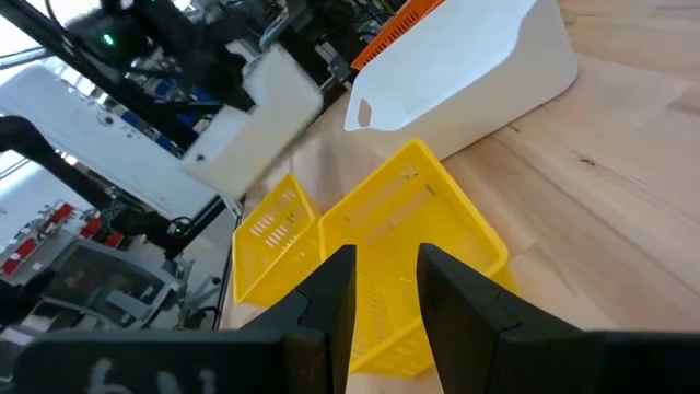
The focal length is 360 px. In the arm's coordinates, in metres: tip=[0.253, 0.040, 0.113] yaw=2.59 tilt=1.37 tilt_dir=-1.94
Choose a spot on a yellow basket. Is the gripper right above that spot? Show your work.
Yellow basket: pixel (276, 236)
Where the gripper would land: below the image
Gap right in the image ≈ -0.225 m
Gap up in the image ≈ 0.256 m
Image right, in the arm's axes = (cos(yaw), sin(yaw)) = (cos(2.59), sin(2.59)) = (-0.852, 0.524)
Image up, in the arm's axes = (-sin(yaw), cos(yaw)) = (-0.524, -0.852)
Move = gap right × image right + gap up × image up = -0.225 × (-0.852, 0.524) + 0.256 × (-0.524, -0.852) = (0.058, -0.336) m
New position = tip + move = (0.253, 0.040) + (0.058, -0.336) = (0.311, -0.296) m
Distance to move = √(0.058² + (-0.336)²) = 0.341 m
Lined up (within 0.02 m)? 0.341 ≥ 0.02, so no
